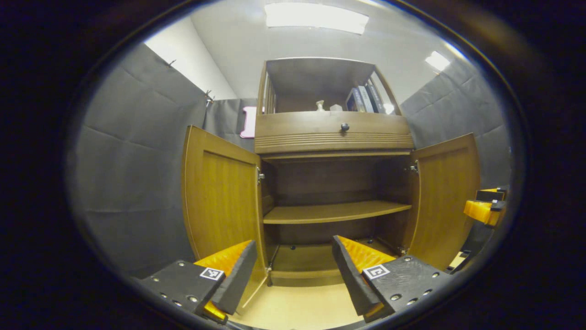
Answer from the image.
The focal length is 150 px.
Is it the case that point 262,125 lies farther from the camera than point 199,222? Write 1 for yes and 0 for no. 1
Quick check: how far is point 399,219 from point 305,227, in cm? 46.2
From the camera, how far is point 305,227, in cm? 69.6
